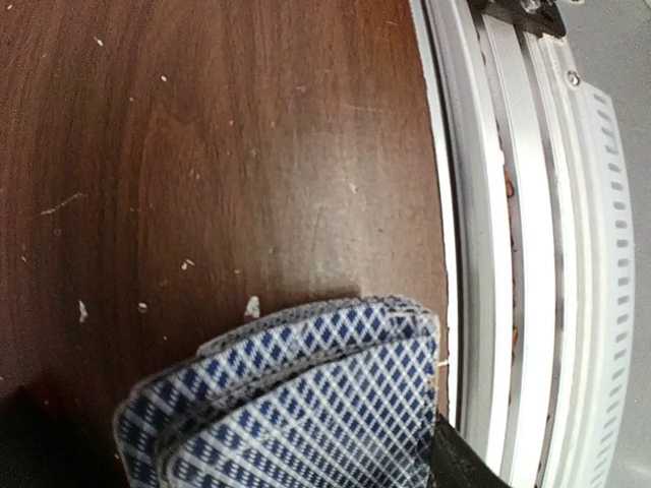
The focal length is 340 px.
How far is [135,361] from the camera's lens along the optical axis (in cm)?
8.6

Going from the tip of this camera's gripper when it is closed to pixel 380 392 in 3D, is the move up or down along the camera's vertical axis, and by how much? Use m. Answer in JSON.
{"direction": "up", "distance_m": 0.023}

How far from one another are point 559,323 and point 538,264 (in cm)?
3.3

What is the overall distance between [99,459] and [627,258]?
269 mm

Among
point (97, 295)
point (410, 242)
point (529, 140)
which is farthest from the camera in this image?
point (529, 140)

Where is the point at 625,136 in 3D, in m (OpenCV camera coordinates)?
(0.190, -0.077, 0.159)

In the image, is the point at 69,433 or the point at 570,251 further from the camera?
the point at 570,251

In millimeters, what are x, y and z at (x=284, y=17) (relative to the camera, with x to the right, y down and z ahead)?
(-18, -84, 101)

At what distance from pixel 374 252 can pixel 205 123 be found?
6.6 centimetres

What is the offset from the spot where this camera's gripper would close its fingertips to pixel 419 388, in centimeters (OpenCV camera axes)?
(1.8, -2.3, -2.4)

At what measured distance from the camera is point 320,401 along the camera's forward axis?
0.07 m

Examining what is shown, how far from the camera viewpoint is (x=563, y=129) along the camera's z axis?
0.14 m

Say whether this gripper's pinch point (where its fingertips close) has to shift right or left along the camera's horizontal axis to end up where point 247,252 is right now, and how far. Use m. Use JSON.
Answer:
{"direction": "left", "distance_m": 0.026}

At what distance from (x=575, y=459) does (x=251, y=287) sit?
202mm

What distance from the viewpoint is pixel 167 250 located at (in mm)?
90

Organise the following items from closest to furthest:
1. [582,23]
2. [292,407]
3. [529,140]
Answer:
[292,407], [529,140], [582,23]

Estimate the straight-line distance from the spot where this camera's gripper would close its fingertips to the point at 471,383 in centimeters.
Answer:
6.0

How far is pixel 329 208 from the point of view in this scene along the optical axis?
10.4 centimetres

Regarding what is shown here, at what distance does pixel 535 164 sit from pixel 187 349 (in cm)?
15.5

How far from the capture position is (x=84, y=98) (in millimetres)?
82

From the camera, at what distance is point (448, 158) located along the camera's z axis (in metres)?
0.12

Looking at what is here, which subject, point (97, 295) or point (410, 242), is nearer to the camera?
point (97, 295)

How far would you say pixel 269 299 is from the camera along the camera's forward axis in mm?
98

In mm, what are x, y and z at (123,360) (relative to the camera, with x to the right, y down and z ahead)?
(-63, 31, 85)

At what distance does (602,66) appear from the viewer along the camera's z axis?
15.8 centimetres

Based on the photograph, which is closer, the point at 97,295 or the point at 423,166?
the point at 97,295

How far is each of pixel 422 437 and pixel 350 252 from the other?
0.191 ft
